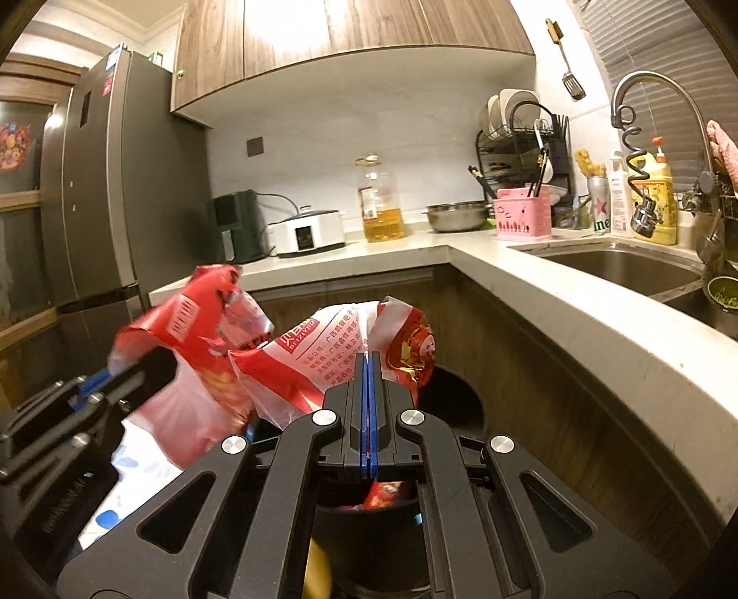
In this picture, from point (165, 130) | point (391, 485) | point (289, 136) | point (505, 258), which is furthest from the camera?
point (289, 136)

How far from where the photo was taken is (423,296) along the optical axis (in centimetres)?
77.4

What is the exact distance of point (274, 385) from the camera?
11.7cm

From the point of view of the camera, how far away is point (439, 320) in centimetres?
79.1

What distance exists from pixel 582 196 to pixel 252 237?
124.8 cm

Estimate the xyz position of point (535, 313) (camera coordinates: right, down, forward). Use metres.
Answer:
(0.186, 0.017, 0.282)

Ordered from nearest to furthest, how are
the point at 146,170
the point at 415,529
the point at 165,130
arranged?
the point at 415,529 → the point at 146,170 → the point at 165,130

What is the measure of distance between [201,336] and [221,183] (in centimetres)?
140.4

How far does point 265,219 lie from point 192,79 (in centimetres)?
76.5

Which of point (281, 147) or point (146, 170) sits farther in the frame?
point (281, 147)

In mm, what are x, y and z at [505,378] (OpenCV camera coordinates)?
(248, 146, 469)

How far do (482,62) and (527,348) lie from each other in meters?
1.175

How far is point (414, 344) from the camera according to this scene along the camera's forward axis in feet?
0.470

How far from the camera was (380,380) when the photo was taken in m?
0.101

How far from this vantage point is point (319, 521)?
6.33 inches

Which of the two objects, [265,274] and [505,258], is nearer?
[505,258]

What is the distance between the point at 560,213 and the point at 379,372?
965 mm

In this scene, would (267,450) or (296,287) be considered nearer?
(267,450)

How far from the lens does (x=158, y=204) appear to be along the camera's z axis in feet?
2.722

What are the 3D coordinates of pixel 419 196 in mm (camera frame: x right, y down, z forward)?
(228, -460, 1215)

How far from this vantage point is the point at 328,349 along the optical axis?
123mm

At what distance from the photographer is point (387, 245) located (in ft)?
2.969

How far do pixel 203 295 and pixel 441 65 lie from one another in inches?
50.58
